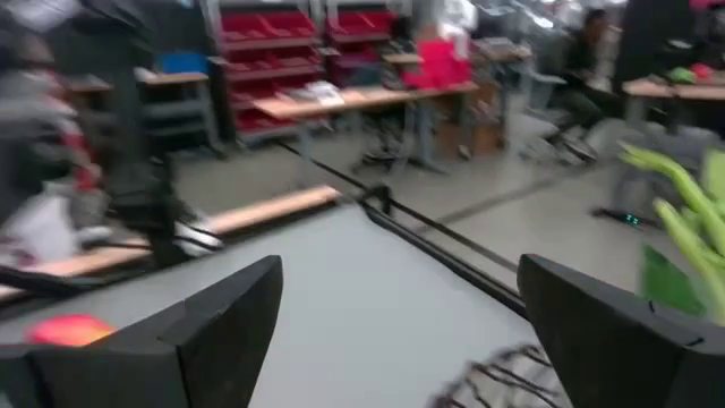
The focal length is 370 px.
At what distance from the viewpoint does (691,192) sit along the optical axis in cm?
26.8

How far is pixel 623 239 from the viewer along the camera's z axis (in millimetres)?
2085

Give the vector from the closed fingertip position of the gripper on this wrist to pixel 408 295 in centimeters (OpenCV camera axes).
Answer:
(5.1, 10.5, 39.5)

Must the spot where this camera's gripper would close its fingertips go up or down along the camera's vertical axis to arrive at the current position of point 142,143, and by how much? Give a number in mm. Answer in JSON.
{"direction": "up", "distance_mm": 111}

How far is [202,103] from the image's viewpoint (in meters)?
3.799

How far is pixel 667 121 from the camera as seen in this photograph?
2163 millimetres

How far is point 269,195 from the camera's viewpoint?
296.0cm

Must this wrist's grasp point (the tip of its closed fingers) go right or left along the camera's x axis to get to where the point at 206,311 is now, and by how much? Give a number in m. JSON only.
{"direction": "left", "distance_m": 0.040}

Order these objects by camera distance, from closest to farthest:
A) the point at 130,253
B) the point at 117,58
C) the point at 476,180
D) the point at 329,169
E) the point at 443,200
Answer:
the point at 117,58 < the point at 130,253 < the point at 443,200 < the point at 476,180 < the point at 329,169

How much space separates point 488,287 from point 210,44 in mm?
4040

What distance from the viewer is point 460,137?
347.4 cm

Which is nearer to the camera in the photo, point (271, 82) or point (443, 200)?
point (443, 200)

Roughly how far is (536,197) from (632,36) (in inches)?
66.42

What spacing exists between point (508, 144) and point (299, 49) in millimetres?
2496

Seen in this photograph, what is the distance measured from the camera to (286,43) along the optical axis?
399.9 cm

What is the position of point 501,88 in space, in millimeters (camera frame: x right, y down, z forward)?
(1313, -1116, 3491)

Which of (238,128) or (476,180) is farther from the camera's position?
(238,128)

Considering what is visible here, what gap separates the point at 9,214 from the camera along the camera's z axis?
24.7cm

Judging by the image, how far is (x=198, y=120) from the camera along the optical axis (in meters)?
3.830

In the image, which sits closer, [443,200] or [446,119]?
[443,200]

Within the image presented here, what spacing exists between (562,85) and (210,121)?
344.6 centimetres

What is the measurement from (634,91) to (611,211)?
74.5cm

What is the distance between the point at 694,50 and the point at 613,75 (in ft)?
3.770

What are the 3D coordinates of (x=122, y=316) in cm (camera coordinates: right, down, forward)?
(-32.9, 15.2, 49.6)

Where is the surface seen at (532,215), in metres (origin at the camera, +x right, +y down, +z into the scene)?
(1.117, 0.067, 2.415)

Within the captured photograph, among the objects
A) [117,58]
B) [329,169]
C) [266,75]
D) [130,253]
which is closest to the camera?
[117,58]

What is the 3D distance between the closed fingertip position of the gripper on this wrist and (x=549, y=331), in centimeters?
4.2
